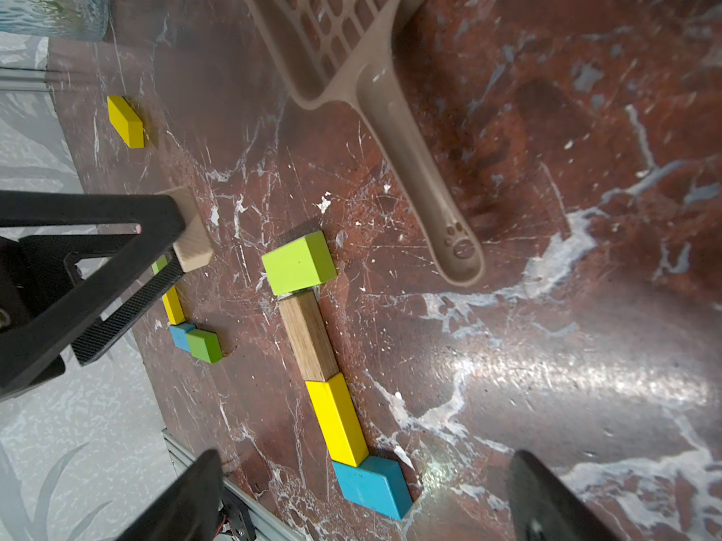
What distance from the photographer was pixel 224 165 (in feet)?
0.955

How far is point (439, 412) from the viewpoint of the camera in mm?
201

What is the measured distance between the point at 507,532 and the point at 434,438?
0.055m

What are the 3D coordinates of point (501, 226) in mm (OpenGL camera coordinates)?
(59, 17, -147)

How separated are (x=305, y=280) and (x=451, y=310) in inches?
3.85

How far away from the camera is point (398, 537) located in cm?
26.4

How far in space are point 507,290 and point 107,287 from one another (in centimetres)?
16.0

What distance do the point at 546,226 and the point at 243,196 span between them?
0.228 m

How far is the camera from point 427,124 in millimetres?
157

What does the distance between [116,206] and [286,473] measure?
32.9 cm

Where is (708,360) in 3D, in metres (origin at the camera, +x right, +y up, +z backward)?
(0.112, -0.027, -0.113)

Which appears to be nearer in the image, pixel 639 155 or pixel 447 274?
pixel 639 155

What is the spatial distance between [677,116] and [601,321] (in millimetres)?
67

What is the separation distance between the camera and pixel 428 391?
0.202m

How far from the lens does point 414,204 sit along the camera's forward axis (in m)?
0.149

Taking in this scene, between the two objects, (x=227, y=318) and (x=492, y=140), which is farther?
(x=227, y=318)

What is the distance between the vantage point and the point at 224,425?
48.0cm

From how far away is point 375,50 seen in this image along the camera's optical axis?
0.139m

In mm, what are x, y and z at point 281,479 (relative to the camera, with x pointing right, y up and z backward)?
(-87, -213, -390)

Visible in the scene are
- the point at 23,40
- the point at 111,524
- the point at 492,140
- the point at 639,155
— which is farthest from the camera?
the point at 111,524

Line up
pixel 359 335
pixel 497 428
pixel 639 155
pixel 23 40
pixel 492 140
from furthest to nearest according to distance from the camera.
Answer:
pixel 23 40 → pixel 359 335 → pixel 497 428 → pixel 492 140 → pixel 639 155

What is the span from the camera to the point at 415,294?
190mm

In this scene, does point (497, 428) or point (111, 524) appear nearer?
point (497, 428)
